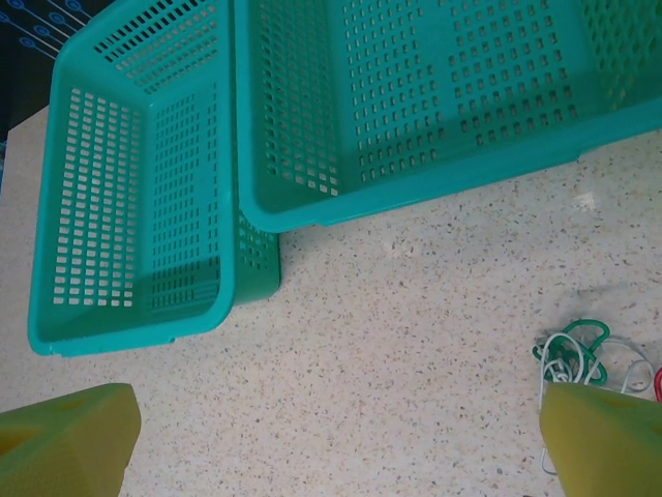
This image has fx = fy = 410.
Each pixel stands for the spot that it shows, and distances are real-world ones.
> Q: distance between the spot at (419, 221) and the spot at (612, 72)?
Around 15.4 cm.
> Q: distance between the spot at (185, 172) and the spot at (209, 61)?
Around 13.1 cm.
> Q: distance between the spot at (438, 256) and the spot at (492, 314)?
Around 5.8 cm.
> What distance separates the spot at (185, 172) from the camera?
Around 46.8 cm.
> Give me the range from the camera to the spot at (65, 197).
Around 42.7 cm.
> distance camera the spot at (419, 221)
Around 32.4 cm.
